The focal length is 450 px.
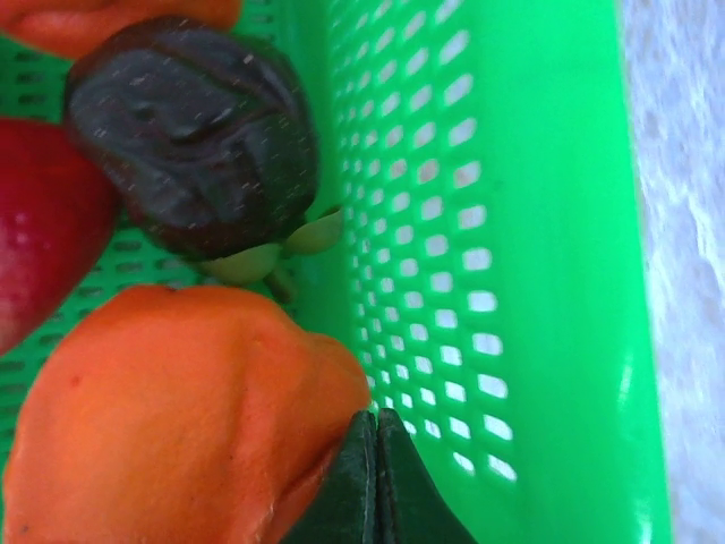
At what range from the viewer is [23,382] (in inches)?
5.37

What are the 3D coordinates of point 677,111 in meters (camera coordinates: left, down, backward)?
(-0.127, -0.066, -0.179)

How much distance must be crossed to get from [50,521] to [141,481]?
0.02 metres

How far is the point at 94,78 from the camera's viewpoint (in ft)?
0.32

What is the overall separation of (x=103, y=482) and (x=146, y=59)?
0.09m

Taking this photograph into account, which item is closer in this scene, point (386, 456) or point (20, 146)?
point (386, 456)

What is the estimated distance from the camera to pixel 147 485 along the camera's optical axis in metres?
0.08

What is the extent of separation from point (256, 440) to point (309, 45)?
0.13 metres

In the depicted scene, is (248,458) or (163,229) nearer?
(248,458)

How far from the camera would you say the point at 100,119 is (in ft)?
0.32

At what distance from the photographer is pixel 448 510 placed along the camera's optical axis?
0.06 meters

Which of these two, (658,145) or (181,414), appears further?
(658,145)

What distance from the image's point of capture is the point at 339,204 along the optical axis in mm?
156

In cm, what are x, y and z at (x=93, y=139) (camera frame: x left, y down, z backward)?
(6.2, -3.0, -9.9)

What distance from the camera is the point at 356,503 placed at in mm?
59

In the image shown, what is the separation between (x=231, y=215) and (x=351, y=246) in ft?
0.18

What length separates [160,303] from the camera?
9.4cm

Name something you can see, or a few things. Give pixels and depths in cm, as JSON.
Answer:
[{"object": "waxy orange-red fruit", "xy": [170, 419], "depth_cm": 8.2}, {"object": "wrinkled dark fruit", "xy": [198, 147], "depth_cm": 10.0}]
